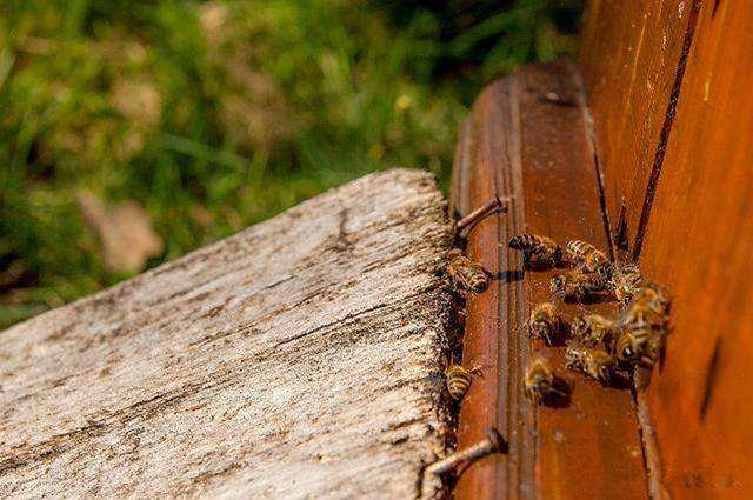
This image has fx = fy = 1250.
Query: Please estimate how far the rusty nail at (471, 453) lies from the spot at (207, 320). A rough figure will do.
Result: 11 centimeters
Query: Give the 3D distance separating the spot at (733, 244) and the spot at (505, 352). A rough figure will do.
Result: 7 centimeters
Query: Kindly provide the distance between the bee on wood at (578, 286) and the spot at (181, 339). A rough figure will do.
Result: 11 centimeters
Query: How far away from the viewer does the bee on wood at (578, 286) sit? A rough figure will do.
Result: 29 centimeters
